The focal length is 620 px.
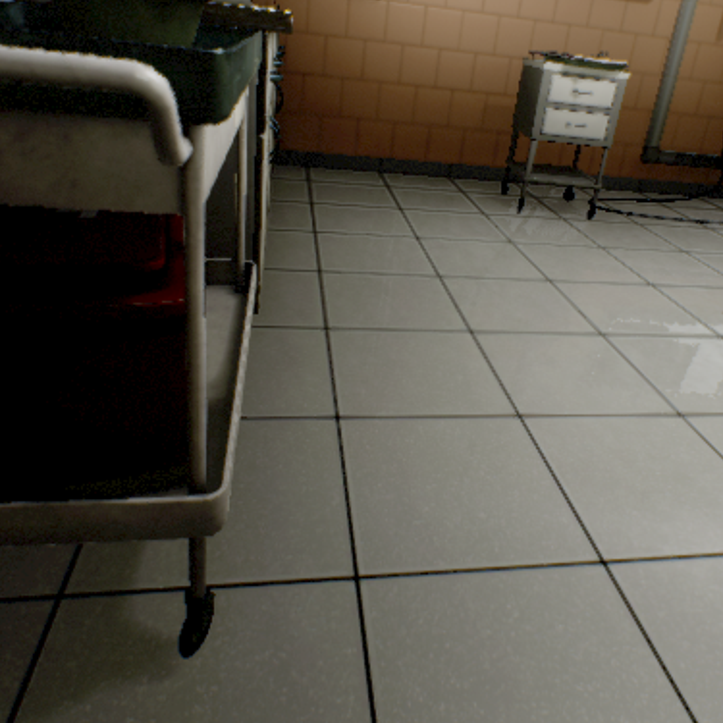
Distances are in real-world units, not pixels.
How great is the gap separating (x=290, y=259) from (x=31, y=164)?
1.91 metres

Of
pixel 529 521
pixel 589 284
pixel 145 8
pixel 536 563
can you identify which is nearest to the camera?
pixel 145 8

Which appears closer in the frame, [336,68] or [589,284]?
[589,284]

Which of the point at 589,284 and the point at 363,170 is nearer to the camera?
the point at 589,284

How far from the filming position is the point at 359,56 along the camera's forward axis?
149 inches

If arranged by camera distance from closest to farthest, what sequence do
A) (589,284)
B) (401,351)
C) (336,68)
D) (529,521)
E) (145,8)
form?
(145,8) < (529,521) < (401,351) < (589,284) < (336,68)

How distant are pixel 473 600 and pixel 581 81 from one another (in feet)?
9.74

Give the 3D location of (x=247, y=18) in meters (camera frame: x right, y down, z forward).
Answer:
(-0.28, -0.86, 1.46)

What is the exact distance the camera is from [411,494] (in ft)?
4.64

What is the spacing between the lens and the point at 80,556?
122 centimetres

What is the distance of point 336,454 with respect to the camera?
152 centimetres

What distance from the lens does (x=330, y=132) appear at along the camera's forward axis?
401 cm

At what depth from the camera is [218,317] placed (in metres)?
1.53

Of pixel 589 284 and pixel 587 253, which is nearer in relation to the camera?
pixel 589 284

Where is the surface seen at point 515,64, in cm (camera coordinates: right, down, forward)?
(106, -202, 389)

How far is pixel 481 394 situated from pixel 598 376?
432mm

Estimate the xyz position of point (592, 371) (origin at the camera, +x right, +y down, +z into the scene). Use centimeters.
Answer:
(75, 2, 196)

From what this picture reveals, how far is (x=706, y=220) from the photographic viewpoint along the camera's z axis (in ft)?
12.3

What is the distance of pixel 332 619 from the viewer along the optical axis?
1138 millimetres

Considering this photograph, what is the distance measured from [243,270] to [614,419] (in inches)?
43.4

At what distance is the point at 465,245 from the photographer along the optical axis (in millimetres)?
2944

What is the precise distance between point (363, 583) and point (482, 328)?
1168 mm

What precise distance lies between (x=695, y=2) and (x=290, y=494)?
170 inches
